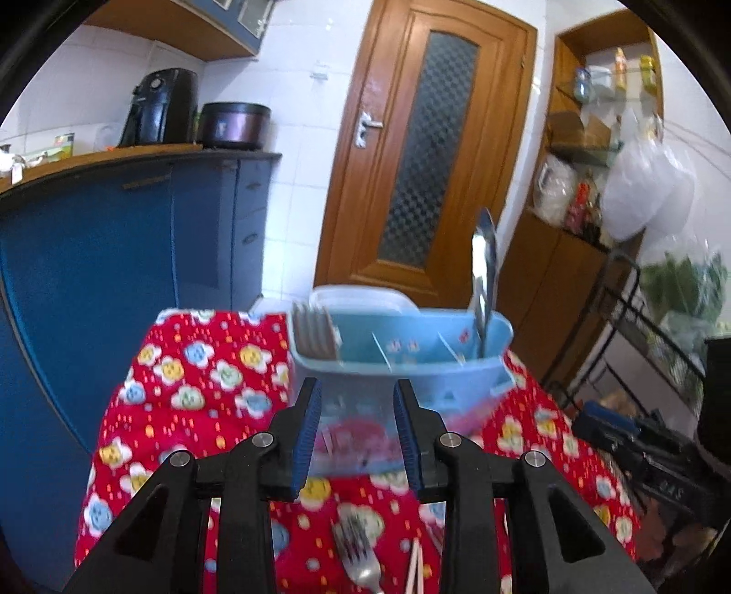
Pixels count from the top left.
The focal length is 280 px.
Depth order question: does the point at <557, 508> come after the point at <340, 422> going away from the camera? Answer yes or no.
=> No.
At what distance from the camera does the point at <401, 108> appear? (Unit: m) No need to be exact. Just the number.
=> 1.04
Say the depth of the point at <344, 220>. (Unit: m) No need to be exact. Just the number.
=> 1.33
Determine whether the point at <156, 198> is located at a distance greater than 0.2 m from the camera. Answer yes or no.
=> Yes.
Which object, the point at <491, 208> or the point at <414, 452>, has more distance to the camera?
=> point at <491, 208>
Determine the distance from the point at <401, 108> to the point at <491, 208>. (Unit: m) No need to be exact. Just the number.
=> 0.67
